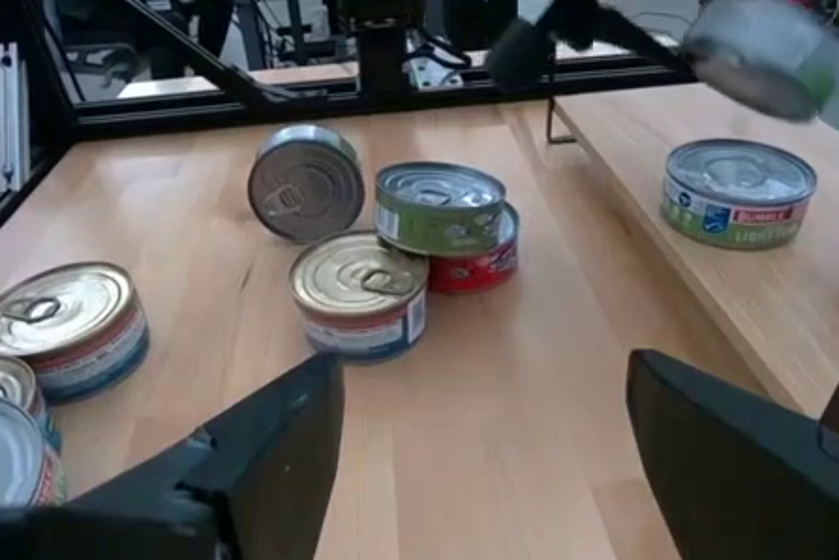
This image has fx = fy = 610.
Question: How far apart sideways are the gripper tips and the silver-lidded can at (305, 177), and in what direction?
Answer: 9.8 centimetres to the left

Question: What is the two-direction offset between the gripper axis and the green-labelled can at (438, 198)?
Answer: 0.1 centimetres to the left / 3.4 centimetres down

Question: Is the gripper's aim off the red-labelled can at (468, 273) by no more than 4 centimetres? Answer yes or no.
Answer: No

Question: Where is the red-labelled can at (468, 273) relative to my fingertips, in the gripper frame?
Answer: 1.9 centimetres to the right / 8.7 centimetres down / 28.4 centimetres forward

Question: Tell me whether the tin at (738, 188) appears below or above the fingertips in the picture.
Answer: Above

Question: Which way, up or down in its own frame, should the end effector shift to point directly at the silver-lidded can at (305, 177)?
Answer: Down

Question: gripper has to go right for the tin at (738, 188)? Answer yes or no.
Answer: Yes

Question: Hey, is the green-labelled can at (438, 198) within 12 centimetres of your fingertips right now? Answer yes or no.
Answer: No

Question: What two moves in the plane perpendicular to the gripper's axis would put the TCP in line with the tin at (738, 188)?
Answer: 17.4 centimetres to the right / 2.4 centimetres down

